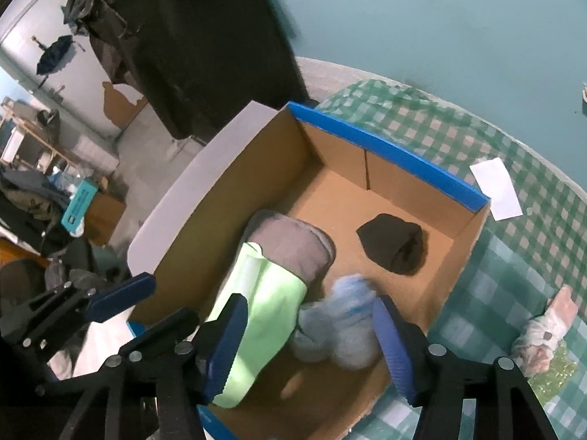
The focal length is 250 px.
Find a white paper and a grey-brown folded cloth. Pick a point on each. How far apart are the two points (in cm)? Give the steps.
White paper: pixel (495, 188), depth ≈ 56.5 cm
Grey-brown folded cloth: pixel (291, 245), depth ≈ 28.4 cm
Difference in the image plane ≈ 57.1 cm
Depth difference = 56.5 − 28.4 = 28.1 cm
Distance = √(difference in the image plane² + depth difference²) = √(57.1² + 28.1²) = 63.6 cm
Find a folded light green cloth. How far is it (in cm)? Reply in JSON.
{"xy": [258, 311], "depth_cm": 25.0}
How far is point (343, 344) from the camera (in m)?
0.21
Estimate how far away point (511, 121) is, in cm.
51.0
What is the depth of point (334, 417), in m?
0.20
